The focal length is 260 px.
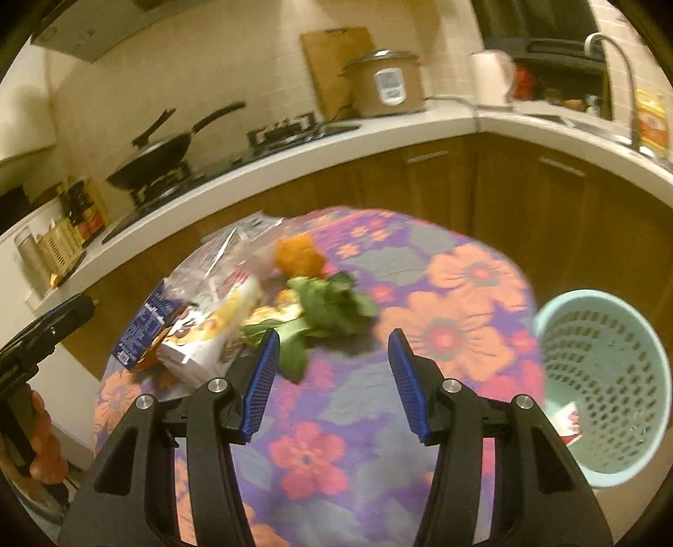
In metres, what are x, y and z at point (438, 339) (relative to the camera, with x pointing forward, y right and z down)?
(0.208, 0.089, 0.057)

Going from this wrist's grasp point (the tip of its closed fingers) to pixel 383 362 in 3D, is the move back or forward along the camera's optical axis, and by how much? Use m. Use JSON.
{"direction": "forward", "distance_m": 0.078}

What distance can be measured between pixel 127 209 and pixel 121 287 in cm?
59.5

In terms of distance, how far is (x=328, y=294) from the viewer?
0.215 m

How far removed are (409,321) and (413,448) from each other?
11.8 centimetres

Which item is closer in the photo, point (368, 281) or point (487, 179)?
point (368, 281)

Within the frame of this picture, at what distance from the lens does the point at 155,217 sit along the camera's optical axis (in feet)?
1.395

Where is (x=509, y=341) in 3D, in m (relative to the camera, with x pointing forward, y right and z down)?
(0.181, 0.148, 0.058)

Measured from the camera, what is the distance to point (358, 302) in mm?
193

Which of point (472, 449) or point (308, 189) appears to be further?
point (308, 189)

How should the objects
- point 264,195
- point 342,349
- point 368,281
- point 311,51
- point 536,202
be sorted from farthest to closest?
point 311,51 → point 536,202 → point 264,195 → point 368,281 → point 342,349

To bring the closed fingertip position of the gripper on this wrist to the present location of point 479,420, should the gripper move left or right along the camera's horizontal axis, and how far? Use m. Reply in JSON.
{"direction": "right", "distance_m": 0.039}

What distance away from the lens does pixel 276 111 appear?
0.884 m

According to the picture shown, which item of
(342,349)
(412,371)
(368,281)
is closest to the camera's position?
(412,371)

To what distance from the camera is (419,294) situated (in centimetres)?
25.5

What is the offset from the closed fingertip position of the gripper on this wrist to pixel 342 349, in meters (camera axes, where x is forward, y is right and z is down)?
(0.100, 0.005, 0.033)

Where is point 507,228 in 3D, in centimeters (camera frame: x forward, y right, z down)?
(70.2, 55.7, -14.5)

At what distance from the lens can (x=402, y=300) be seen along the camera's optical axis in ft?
0.834

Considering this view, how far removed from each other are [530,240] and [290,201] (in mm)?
698

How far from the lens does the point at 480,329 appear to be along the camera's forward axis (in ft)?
0.656

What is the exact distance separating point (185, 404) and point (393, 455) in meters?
0.143

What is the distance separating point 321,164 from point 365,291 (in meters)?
0.338

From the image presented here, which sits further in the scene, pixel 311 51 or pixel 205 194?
pixel 311 51

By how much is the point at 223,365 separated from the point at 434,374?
0.674 ft

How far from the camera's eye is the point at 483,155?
63.5cm

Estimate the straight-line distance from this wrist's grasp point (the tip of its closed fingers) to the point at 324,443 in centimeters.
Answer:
9.7

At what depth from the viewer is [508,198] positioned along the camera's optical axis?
64.7 cm
